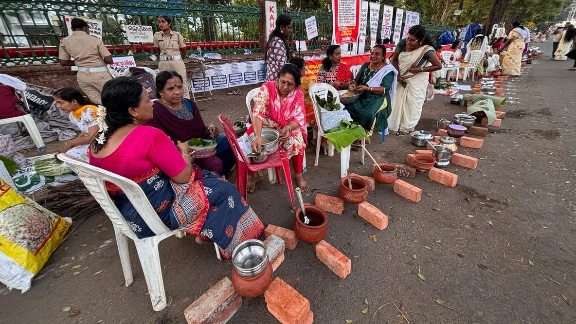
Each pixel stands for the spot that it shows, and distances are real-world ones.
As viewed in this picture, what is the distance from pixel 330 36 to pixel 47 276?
462 inches

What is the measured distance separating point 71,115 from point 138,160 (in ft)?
7.88

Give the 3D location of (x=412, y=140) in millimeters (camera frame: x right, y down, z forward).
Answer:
(2316, -402, 4404)

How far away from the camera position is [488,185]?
312 centimetres

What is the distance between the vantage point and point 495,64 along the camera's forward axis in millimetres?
11656

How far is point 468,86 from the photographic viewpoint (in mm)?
8058

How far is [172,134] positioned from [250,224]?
4.43ft

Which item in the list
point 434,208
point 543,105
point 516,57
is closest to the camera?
point 434,208

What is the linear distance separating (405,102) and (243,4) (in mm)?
11861

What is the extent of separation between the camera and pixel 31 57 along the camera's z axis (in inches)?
201

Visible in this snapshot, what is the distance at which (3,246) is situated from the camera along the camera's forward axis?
176 centimetres

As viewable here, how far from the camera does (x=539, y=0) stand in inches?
1157

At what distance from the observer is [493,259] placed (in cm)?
208

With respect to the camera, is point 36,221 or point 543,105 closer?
point 36,221

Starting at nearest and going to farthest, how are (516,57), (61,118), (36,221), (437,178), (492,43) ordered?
(36,221) → (437,178) → (61,118) → (516,57) → (492,43)

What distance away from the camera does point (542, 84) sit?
9108 mm

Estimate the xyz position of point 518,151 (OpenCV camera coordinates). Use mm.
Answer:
(3978, -189, 4099)

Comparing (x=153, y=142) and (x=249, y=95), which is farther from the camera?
(x=249, y=95)

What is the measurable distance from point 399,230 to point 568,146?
4.29m

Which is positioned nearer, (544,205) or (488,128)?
(544,205)

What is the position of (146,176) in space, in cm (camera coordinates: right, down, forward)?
(-96, 10, 159)

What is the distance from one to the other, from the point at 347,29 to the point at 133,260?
772 cm

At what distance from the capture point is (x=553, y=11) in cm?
4149
